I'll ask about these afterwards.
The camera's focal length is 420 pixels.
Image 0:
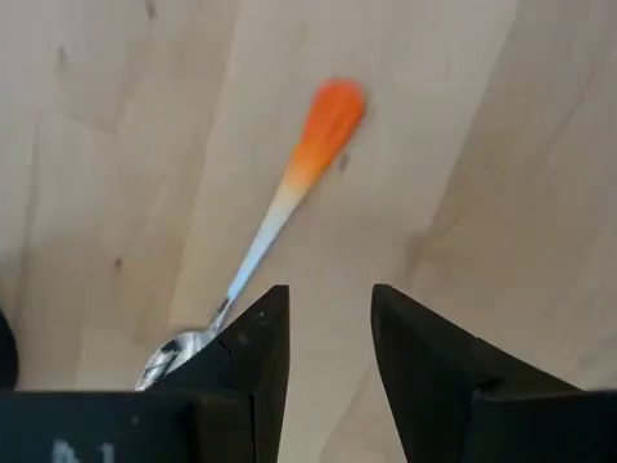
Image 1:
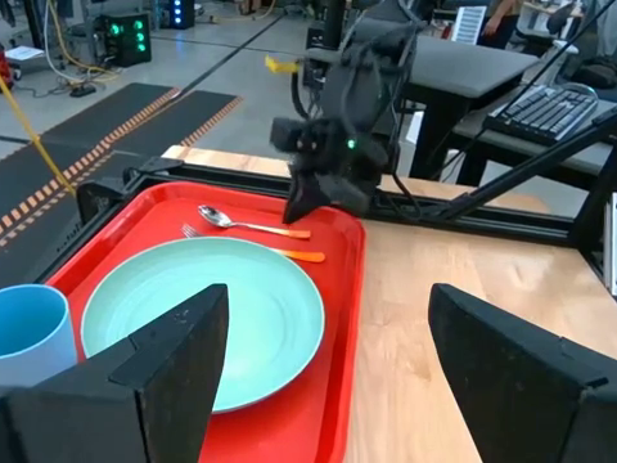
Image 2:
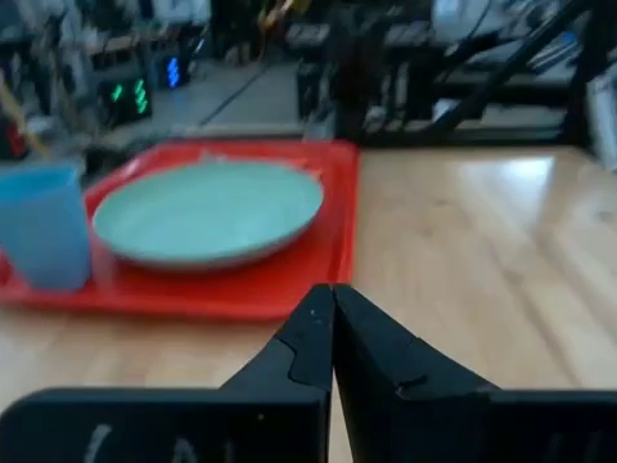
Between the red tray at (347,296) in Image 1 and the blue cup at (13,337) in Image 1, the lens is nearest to the blue cup.
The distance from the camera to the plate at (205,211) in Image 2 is 20.1 inches.
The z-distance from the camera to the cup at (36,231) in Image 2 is 13.1 inches.
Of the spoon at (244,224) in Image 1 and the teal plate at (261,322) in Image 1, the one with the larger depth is the spoon.
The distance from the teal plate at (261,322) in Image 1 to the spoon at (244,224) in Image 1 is 7.9 inches.
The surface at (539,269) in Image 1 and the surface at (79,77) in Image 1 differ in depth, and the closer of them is the surface at (539,269) in Image 1.
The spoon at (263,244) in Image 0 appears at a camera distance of 6.3 inches.
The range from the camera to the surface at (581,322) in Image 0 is 5.3 inches.
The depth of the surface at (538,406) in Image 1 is 2.7 inches.
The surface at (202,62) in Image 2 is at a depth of 225.6 inches.
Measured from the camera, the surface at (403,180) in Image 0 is 5.6 inches away.
